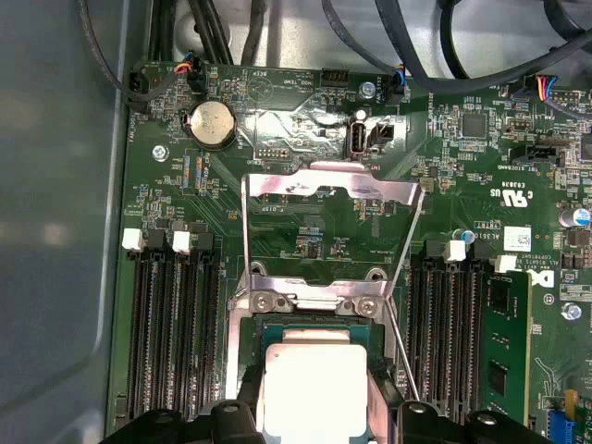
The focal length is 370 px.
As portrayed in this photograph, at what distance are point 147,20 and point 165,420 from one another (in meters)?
0.19

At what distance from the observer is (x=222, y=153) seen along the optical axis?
17.2cm

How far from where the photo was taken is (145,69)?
173 millimetres

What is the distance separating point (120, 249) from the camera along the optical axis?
0.17 m

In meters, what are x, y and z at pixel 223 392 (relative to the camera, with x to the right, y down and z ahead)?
(-0.032, 0.075, 0.165)

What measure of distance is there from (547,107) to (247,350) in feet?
0.60

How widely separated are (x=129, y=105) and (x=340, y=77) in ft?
0.32

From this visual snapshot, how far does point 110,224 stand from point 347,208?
108 mm

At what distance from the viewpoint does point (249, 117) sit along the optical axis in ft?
0.57

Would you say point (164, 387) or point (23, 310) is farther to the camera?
point (164, 387)

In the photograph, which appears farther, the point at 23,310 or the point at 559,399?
the point at 559,399

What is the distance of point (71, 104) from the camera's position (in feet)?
0.43

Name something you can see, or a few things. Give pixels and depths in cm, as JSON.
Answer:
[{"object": "green motherboard", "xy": [304, 129], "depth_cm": 17.3}, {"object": "green memory module", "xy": [507, 341], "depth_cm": 14.9}]

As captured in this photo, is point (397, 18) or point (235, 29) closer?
point (397, 18)

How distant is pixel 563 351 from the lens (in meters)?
0.17

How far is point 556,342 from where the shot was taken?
0.17m

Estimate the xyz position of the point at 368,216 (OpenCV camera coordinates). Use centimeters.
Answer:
(3.5, -0.5, 17.2)

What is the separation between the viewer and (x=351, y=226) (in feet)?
0.56
